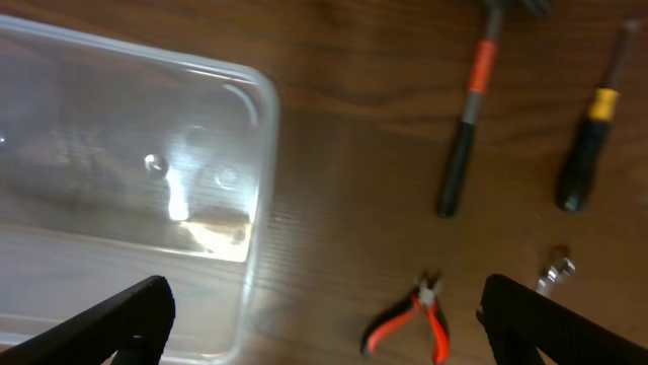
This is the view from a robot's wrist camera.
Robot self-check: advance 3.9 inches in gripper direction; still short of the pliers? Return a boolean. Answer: True
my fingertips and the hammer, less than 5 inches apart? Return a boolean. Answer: False
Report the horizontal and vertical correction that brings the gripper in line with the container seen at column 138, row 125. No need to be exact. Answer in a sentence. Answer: Aligning the claw with the container in the gripper frame takes 6 inches to the left and 0 inches up.
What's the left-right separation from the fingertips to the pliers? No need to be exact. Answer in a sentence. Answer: I need to move sideways to line up with the pliers, and the move is 4 inches to the right.
